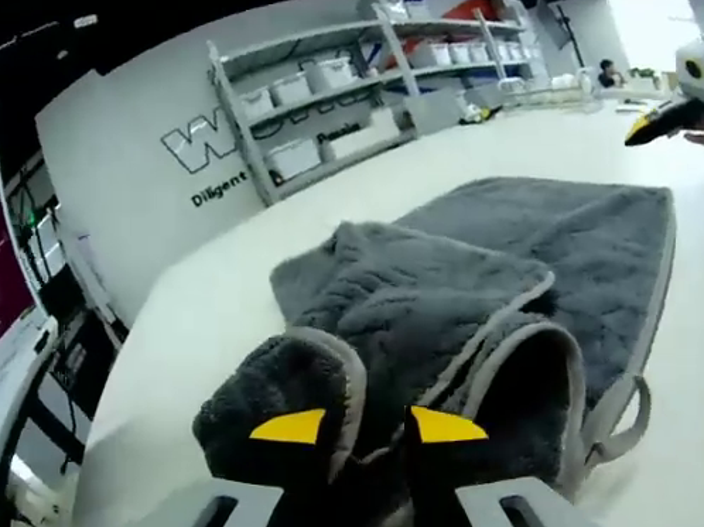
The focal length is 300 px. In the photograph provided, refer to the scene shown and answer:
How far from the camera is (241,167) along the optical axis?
2.474 meters

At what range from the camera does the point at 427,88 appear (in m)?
3.122

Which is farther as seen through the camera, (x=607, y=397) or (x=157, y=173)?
(x=157, y=173)

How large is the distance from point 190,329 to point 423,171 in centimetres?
54.3

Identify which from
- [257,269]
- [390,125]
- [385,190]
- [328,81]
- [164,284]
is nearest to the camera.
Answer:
[257,269]

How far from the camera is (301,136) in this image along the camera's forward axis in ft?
8.767

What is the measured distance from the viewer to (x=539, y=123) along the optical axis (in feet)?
2.487

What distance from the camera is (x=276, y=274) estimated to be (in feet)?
1.073

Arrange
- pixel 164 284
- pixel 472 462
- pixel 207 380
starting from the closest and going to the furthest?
pixel 472 462 < pixel 207 380 < pixel 164 284

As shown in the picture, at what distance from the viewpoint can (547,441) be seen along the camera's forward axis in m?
0.081

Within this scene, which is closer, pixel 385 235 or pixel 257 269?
pixel 385 235

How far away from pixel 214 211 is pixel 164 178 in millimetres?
564

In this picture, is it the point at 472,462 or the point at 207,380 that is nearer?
the point at 472,462

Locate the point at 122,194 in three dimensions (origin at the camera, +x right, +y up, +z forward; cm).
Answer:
(-195.5, 61.7, 194.7)

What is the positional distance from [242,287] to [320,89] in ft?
7.536

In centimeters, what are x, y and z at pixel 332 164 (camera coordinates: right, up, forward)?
(-15.9, 80.4, 234.4)

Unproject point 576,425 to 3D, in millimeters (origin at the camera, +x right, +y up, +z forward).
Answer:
(85, -60, 77)

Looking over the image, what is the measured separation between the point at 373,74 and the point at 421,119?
0.766 m

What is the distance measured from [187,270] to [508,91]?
1.458 metres

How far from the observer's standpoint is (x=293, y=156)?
7.550ft

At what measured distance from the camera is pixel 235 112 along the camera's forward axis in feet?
5.857

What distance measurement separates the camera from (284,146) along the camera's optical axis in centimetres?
224.1

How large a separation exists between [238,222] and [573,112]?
2.573 m
